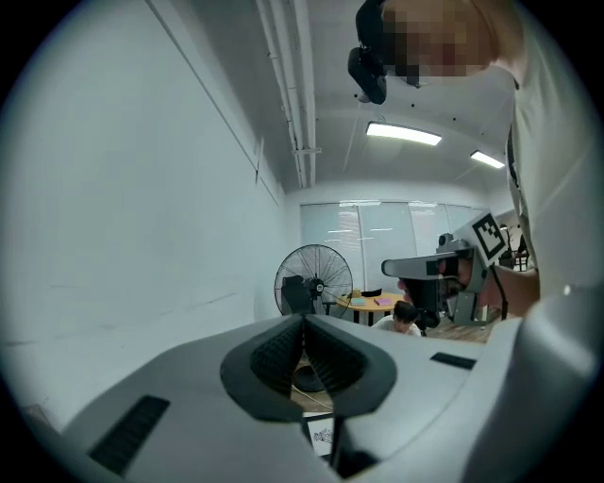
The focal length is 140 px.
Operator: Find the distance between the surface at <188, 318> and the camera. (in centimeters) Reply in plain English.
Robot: Around 46 cm.
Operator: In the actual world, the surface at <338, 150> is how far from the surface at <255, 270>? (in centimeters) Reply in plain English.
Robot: Just about 301 cm.
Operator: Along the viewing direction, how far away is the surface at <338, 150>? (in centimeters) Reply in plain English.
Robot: That's 274 cm.
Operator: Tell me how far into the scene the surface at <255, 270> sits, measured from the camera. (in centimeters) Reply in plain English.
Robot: Depth: 121 cm.
